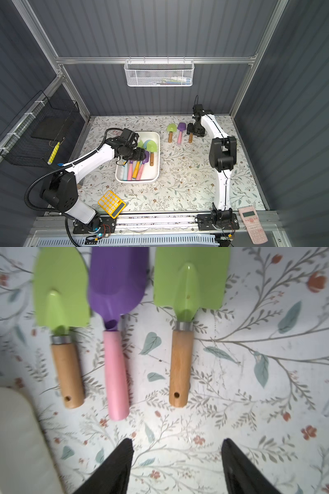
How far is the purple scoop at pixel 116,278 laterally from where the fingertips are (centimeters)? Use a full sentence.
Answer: Seen from the wrist camera, the purple scoop at pixel 116,278 is offset from the fingertips by 5.9 centimetres to the left.
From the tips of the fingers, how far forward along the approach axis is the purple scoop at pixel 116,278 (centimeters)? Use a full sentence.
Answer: Looking down the gripper's axis, the fingertips are behind the purple scoop at pixel 116,278 by 9.0 centimetres.
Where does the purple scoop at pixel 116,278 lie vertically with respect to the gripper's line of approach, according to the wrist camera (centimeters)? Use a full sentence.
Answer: Aligning the fingers with the purple scoop at pixel 116,278, as seen in the wrist camera, takes a vertical move of 9.9 centimetres up.
